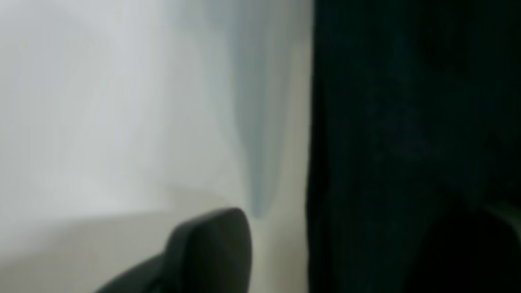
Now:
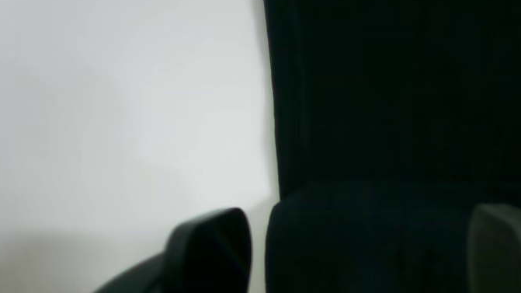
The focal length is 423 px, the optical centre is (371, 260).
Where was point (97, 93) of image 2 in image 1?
out of view
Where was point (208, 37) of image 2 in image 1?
out of view
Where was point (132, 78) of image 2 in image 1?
out of view
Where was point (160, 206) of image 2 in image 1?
out of view
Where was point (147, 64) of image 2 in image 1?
out of view
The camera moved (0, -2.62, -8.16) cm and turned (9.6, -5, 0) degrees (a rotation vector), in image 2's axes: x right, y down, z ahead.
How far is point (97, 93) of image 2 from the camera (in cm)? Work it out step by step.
Same point in image 1: out of view, so can't triangulate
Depth by eye ≈ 23.3 cm
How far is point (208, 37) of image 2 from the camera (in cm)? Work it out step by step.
Same point in image 1: out of view, so can't triangulate
Depth by eye ≈ 22.4 cm
